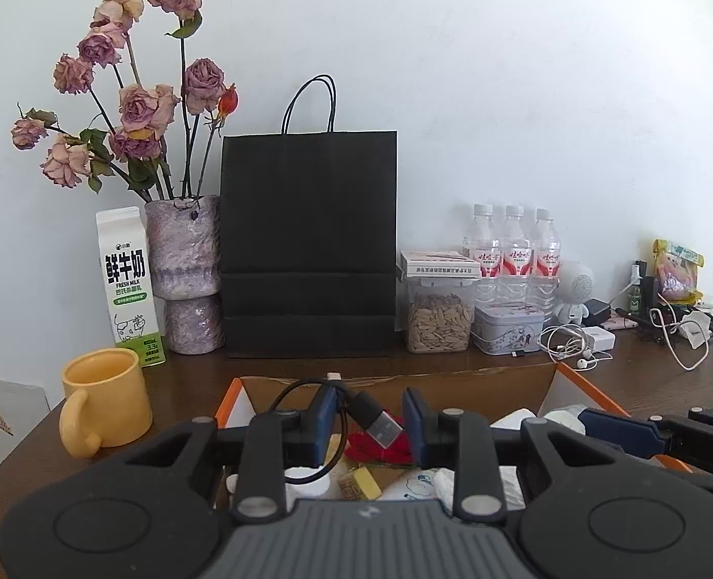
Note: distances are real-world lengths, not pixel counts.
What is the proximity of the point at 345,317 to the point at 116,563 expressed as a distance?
20.31 inches

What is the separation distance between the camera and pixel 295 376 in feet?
1.652

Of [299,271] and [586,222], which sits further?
[586,222]

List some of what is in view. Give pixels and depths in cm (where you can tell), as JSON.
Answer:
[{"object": "milk carton", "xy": [130, 287], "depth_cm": 47.4}, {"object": "black USB cable", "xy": [381, 423]}, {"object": "yellow mug", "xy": [104, 400], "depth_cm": 30.3}, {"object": "seed jar", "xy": [439, 318], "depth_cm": 55.6}, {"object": "black paper bag", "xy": [309, 246], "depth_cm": 53.2}, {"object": "cardboard box", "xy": [565, 387], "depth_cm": 33.7}]

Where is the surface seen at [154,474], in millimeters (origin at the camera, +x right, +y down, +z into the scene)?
(-41, 37, 63)

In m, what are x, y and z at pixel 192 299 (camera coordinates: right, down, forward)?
(-0.249, 0.014, 0.543)

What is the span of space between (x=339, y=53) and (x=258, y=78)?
145mm

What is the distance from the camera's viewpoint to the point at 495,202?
2.102 feet

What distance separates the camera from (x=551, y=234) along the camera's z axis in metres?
0.625

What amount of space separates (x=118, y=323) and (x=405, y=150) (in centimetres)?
52.7

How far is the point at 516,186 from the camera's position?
0.636 meters

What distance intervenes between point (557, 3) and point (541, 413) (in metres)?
0.787

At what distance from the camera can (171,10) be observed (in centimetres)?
29.8

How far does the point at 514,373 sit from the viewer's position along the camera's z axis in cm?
35.5

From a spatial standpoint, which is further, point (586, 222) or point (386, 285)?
point (586, 222)

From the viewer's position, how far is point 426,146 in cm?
61.4

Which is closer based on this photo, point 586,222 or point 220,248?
point 220,248

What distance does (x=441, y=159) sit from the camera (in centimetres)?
62.0
